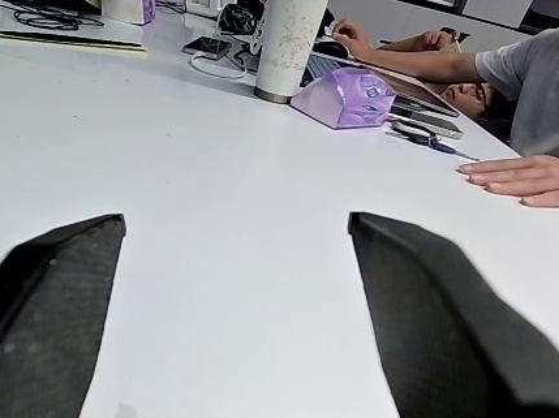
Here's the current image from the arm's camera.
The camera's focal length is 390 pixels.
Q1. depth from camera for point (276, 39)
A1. 525 millimeters

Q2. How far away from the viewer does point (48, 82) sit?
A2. 415 millimeters

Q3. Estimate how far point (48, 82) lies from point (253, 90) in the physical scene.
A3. 282 millimeters

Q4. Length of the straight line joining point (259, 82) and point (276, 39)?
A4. 64 millimeters

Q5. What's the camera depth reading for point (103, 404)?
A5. 156 millimeters

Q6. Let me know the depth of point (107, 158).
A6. 314 millimeters

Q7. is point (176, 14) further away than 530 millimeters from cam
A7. yes

